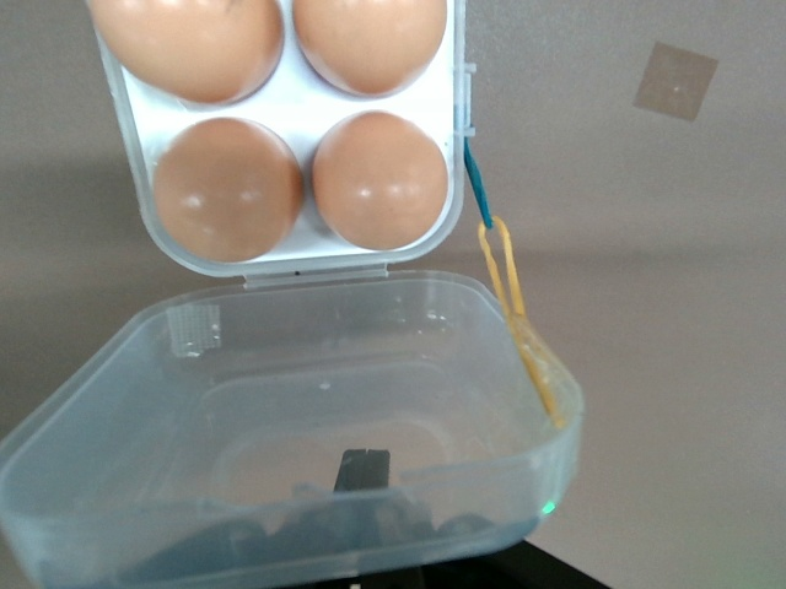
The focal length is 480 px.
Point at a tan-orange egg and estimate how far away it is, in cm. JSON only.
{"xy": [227, 180], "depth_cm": 13.0}
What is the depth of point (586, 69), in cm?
18.3
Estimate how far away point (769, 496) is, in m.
0.30
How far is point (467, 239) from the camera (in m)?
0.20
